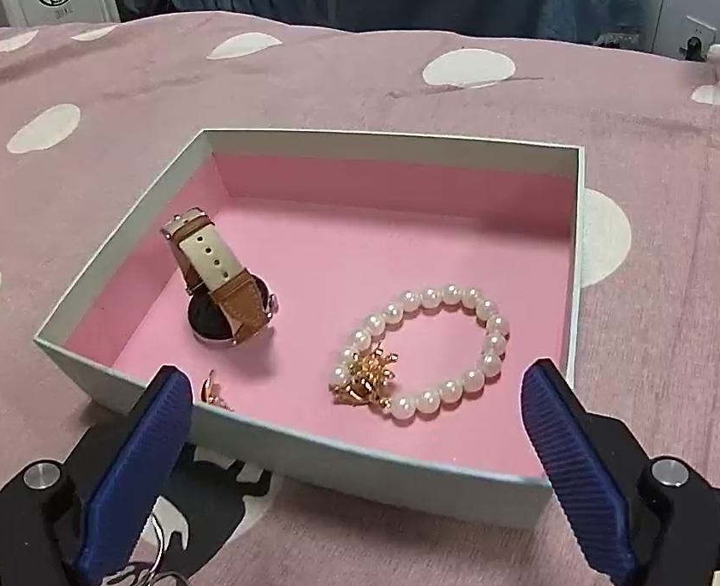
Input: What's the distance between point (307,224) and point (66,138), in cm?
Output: 23.7 cm
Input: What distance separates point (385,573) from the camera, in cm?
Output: 15.7 cm
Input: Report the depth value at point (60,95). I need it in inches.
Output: 16.0 in
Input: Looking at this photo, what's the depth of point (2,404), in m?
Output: 0.212 m
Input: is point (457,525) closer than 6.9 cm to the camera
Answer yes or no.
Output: no
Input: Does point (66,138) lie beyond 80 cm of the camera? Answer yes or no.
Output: no
